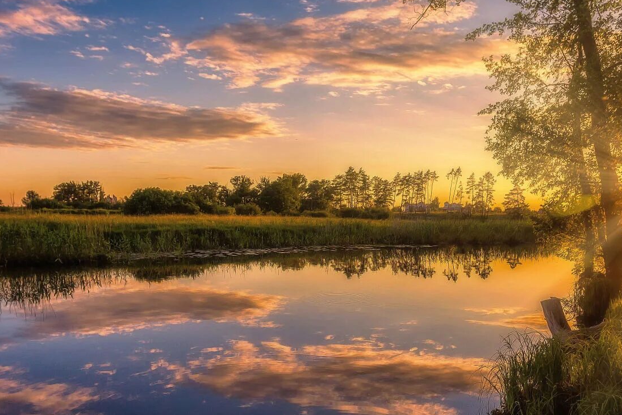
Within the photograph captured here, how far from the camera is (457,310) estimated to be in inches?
505

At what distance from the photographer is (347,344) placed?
949cm

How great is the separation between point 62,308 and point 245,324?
16.7ft

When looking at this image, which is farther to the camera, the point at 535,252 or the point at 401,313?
the point at 535,252

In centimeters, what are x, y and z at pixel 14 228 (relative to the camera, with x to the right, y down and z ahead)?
(-1245, 107, 1982)

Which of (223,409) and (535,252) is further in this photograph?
(535,252)

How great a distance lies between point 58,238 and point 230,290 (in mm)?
9283

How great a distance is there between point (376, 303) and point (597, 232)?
6155 millimetres

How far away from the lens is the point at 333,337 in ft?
33.0

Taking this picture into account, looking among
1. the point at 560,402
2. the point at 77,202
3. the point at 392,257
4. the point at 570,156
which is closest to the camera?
the point at 560,402

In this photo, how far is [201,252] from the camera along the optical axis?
26.4m

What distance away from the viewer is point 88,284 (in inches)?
628

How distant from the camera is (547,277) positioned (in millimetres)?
19866

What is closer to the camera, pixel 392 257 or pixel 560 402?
pixel 560 402

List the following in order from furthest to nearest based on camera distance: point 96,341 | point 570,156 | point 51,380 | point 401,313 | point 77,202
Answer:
point 77,202
point 570,156
point 401,313
point 96,341
point 51,380

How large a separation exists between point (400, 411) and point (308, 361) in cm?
250

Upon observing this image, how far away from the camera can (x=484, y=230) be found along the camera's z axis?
3766 cm

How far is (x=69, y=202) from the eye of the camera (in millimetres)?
72209

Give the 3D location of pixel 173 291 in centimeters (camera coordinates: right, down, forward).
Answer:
(-451, 289, 1508)

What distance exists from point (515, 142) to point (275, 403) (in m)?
14.7

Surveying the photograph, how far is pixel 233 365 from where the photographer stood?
8039 mm

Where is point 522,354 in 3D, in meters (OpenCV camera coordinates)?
(3.14, 2.20, 6.49)

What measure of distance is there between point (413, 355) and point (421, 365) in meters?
0.56
